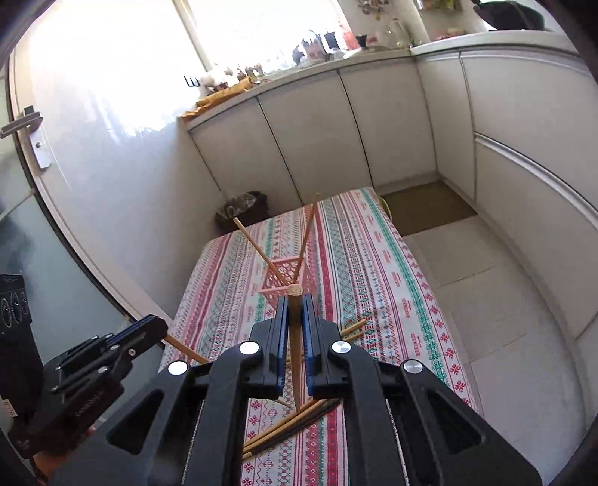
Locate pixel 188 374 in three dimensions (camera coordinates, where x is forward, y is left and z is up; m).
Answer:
(0.063, 0.036, -0.043)

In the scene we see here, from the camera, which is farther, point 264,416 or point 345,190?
point 345,190

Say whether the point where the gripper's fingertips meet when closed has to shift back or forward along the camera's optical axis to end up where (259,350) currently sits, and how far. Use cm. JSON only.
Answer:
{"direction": "back", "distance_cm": 5.2}

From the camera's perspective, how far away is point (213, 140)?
3.433 ft

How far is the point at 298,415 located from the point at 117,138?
92.6cm

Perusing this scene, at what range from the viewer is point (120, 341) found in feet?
0.40

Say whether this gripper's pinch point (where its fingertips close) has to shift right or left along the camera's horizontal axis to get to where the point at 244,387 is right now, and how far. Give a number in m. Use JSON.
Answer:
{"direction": "left", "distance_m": 0.018}

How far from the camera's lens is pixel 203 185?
1.07 meters

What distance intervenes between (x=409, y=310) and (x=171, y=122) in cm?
118.5

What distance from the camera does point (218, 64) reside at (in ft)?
4.13

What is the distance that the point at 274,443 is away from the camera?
24.8cm

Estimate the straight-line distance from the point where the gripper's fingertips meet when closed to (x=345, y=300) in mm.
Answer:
315

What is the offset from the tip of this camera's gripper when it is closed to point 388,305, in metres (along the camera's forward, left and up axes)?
(0.238, -0.161, -0.065)

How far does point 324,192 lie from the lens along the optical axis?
122.3 cm

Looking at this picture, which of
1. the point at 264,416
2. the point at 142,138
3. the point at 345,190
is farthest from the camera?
the point at 345,190

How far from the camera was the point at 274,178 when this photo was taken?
1.18m

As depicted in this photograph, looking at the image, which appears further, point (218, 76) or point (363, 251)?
point (218, 76)

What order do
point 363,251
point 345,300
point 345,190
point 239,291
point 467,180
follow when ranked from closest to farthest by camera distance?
point 345,300 → point 363,251 → point 239,291 → point 467,180 → point 345,190

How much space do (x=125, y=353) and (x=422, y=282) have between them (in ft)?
1.45

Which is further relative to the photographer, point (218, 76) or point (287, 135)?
point (218, 76)

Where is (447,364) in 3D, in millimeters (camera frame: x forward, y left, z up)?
(245, -218, -169)

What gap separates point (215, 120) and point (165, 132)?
272 mm

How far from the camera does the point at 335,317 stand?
0.40 meters

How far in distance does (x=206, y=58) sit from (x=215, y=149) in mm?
984

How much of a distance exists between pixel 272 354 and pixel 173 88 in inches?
54.59

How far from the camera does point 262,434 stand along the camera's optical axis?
0.854 feet

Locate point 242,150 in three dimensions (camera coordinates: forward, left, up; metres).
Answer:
(1.086, 0.269, 0.492)
